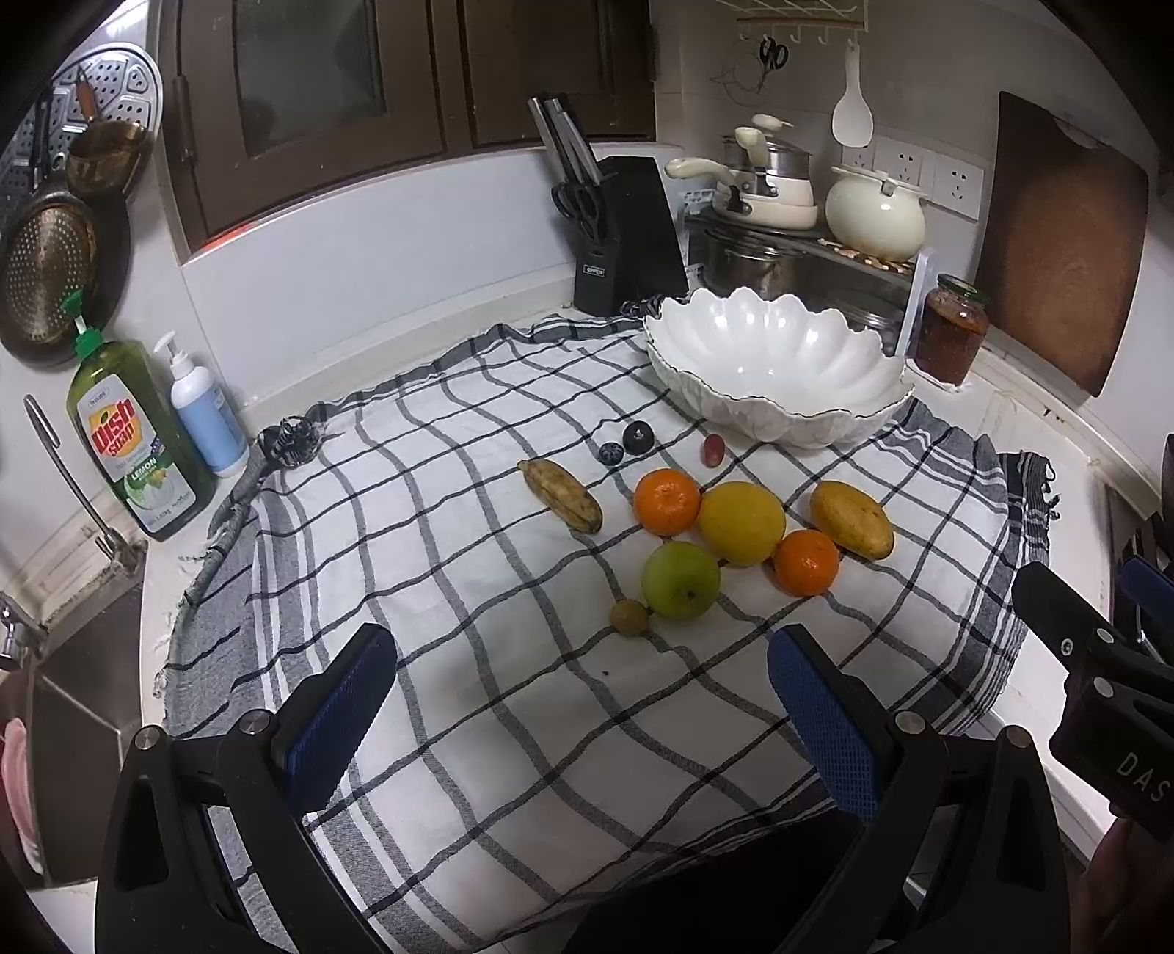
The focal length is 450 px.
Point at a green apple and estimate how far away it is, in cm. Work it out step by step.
Location: (680, 579)
Edge pixels: (680, 541), (680, 621)
Apparent span = 621 - 541 = 80 px
True span ≈ 4.9 cm
Depth = focal length * true span / apparent span = 450 * 4.9 / 80 = 27.6 cm
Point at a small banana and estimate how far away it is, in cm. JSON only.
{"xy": [560, 495], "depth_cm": 33.2}
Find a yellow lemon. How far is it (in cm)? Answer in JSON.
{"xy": [742, 521], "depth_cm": 28.0}
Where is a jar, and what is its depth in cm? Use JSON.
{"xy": [950, 338], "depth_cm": 43.4}
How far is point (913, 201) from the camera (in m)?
0.401
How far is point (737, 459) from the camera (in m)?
0.383
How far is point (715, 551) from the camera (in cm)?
29.6
